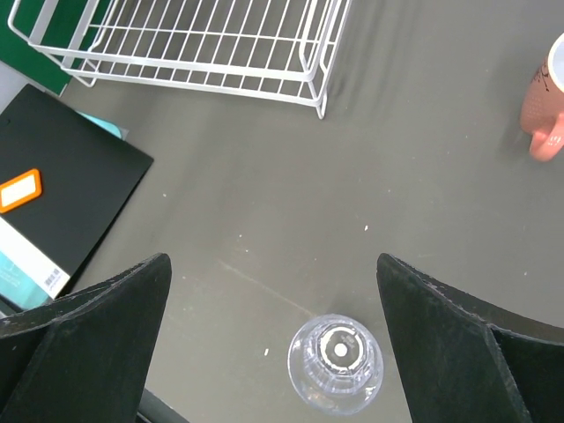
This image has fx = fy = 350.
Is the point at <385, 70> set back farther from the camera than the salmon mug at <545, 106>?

yes

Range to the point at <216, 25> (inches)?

approximately 20 inches

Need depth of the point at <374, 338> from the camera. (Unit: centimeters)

approximately 38 centimeters

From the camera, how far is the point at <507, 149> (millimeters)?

approximately 383 millimeters

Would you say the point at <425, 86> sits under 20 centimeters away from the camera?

no

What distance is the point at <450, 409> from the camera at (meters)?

approximately 0.09 meters

